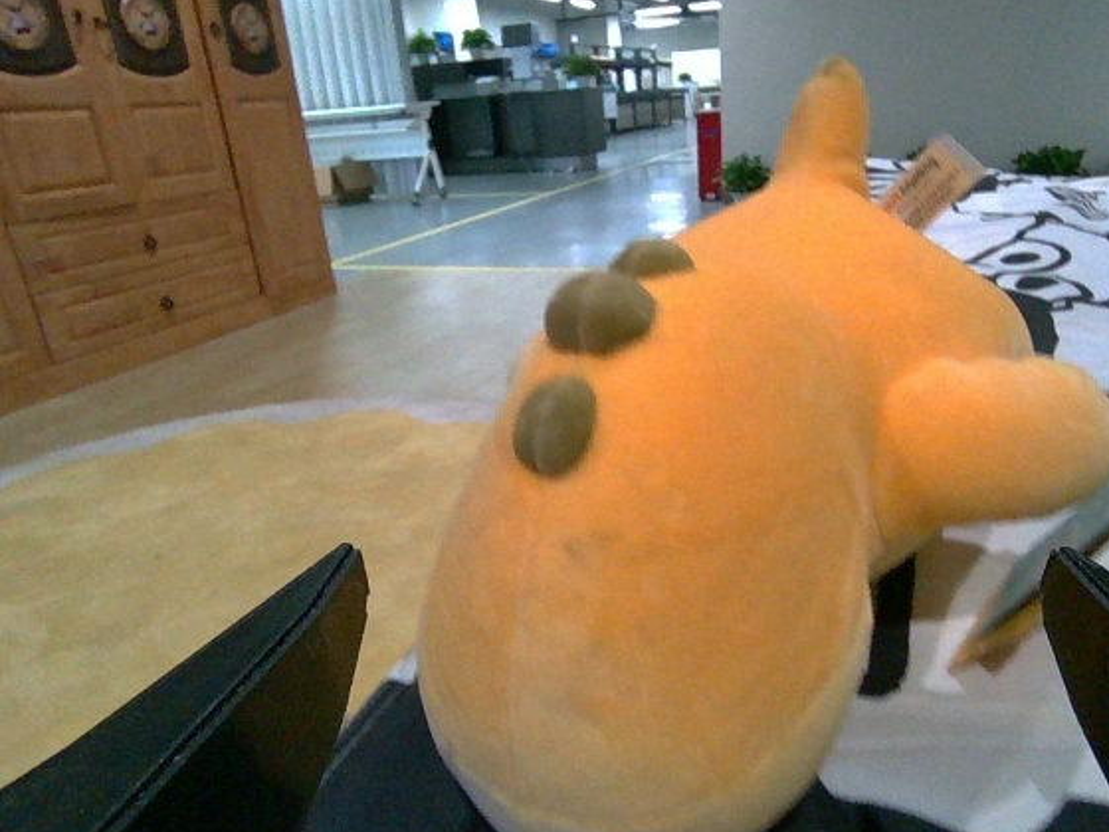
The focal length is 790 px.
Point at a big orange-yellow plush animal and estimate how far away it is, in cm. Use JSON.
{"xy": [694, 452], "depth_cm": 14.6}
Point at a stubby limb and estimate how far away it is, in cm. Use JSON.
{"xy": [991, 436], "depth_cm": 18.3}
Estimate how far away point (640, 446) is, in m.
0.144
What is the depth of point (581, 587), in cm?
13.9
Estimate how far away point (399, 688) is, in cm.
25.9
